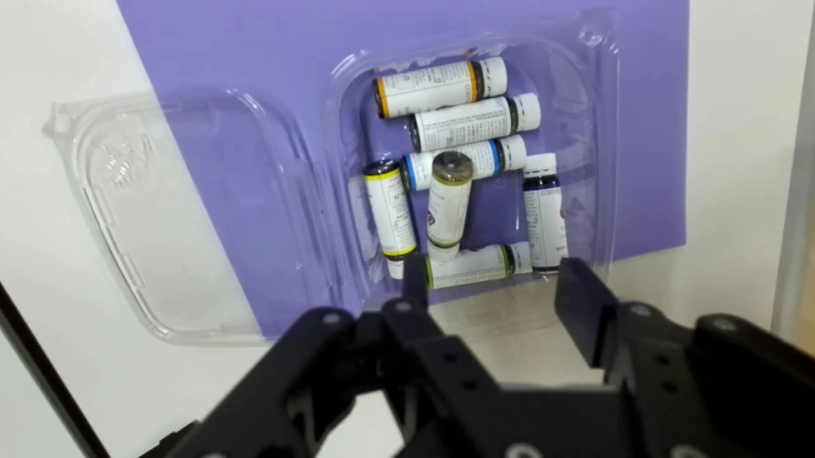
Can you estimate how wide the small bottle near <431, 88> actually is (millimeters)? I'd estimate 24 millimeters.
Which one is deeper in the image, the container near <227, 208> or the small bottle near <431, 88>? That's the container.
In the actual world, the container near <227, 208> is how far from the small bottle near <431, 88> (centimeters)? 15.7 centimeters or so.
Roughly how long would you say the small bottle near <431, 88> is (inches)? Estimated 3.1 inches.
